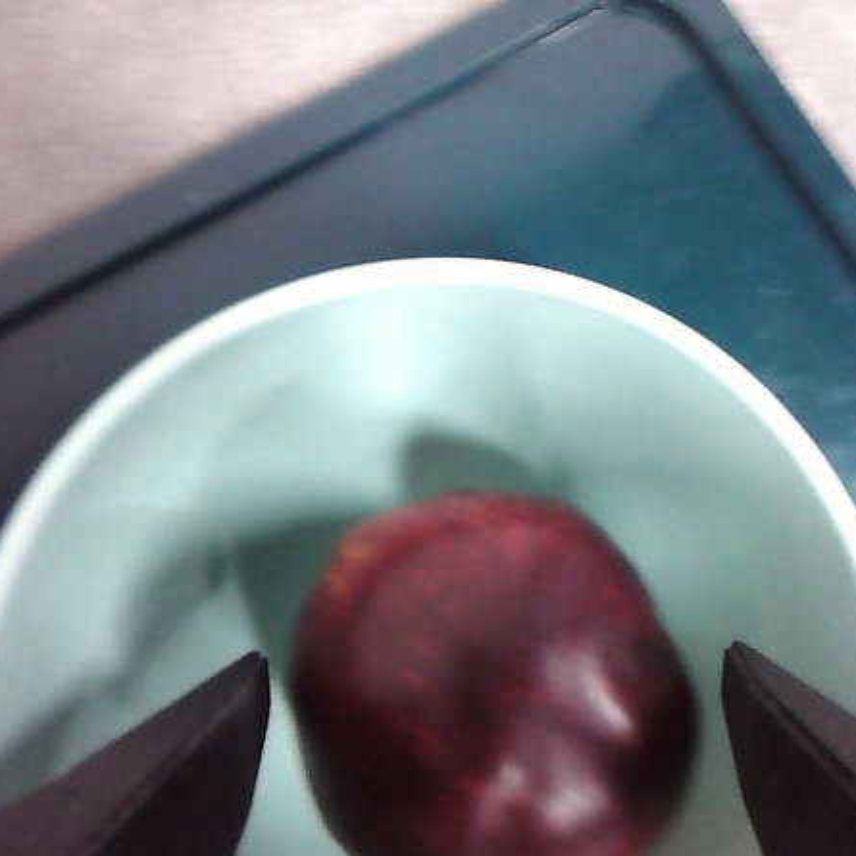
Query: Okay so which is closer to the fingers, the red apple or the bowl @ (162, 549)?
Result: the red apple
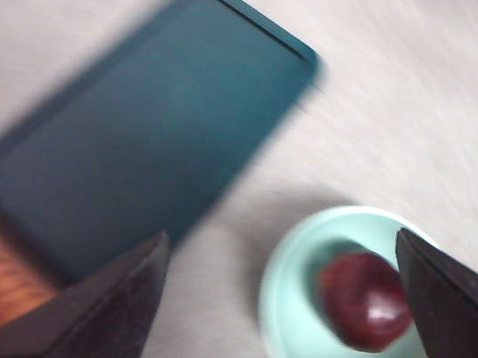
Query: Okay so which is closer to the fingers, the bowl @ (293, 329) or the red apple?
Result: the red apple
